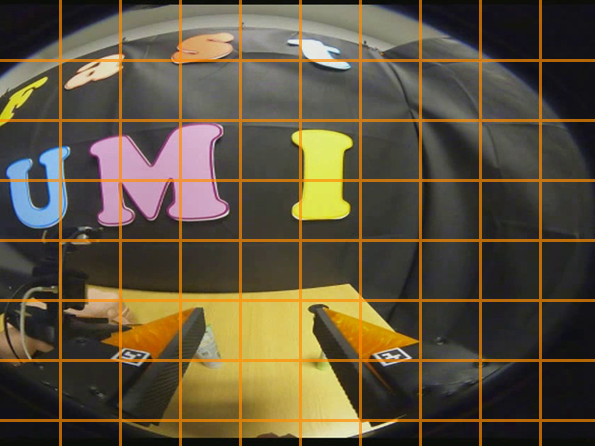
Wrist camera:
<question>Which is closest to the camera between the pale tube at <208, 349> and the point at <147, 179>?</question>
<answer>the pale tube at <208, 349></answer>
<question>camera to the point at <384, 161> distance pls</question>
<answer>67.3cm</answer>
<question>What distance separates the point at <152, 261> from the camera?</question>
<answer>53.1cm</answer>
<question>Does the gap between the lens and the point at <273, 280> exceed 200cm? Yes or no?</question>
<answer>no</answer>
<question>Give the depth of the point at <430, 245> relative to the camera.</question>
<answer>73.1cm</answer>
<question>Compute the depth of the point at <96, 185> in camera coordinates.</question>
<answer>42.3cm</answer>
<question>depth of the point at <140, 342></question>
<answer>7.5cm</answer>
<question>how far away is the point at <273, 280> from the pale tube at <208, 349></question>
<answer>36.1cm</answer>
